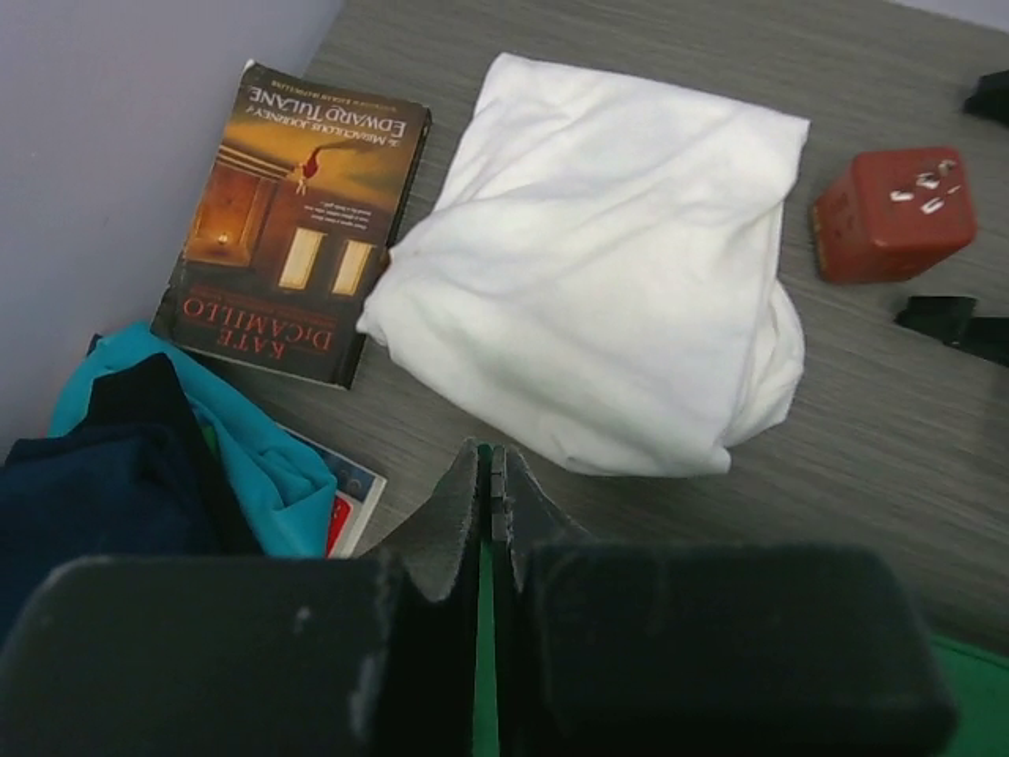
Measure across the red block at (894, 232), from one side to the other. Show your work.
True size ≈ 7.1 cm
Edges: (886, 152), (900, 279)
Size in pixels = √((900 − 886)² + (279 − 152)²) = 128 px
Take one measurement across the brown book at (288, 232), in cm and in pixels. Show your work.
True size ≈ 19.3 cm
Edges: (250, 363), (332, 89)
Size in pixels = √((332 − 250)² + (363 − 89)²) = 286 px
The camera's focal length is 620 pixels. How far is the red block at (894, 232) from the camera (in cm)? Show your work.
Depth = focal length × true size / size in pixels = 620 × 7.1 / 128 = 34.4 cm
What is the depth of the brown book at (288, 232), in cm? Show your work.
Depth = focal length × true size / size in pixels = 620 × 19.3 / 286 = 41.8 cm
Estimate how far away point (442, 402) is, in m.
0.384
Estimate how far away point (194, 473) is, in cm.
29.9
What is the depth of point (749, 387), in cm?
34.4
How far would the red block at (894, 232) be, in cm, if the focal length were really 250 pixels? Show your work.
Depth = focal length × true size / size in pixels = 250 × 7.1 / 128 = 13.9 cm
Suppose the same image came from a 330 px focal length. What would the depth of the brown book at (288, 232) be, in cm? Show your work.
Depth = focal length × true size / size in pixels = 330 × 19.3 / 286 = 22.3 cm
